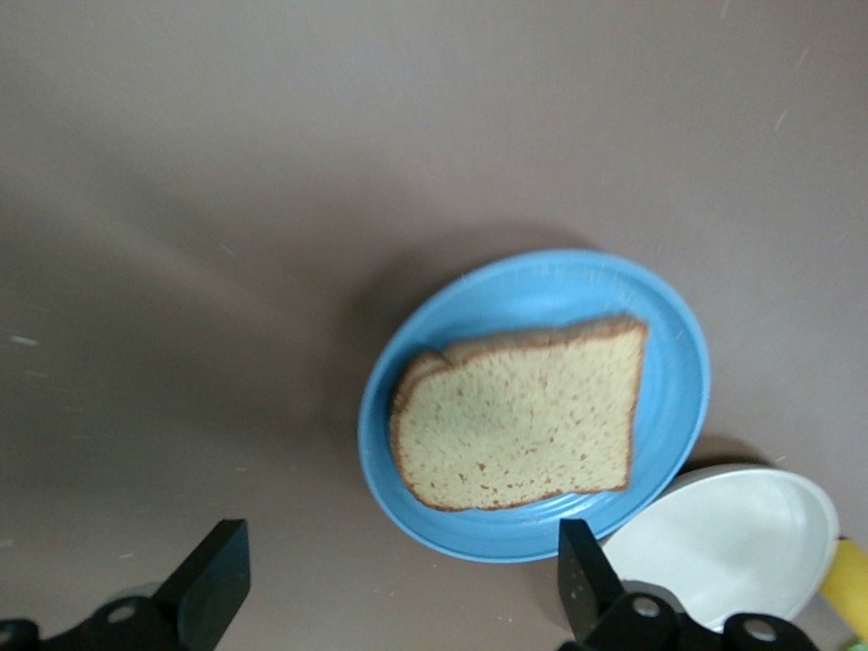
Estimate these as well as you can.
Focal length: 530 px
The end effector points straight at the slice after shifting 5 centimetres right and 1 centimetre up.
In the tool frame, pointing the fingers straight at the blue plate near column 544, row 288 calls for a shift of 6 centimetres right and 7 centimetres up.
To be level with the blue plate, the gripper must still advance 9 centimetres.
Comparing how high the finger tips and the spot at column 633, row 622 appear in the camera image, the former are higher.
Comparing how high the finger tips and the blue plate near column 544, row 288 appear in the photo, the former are lower.
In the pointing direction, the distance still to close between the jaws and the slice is 10 centimetres.
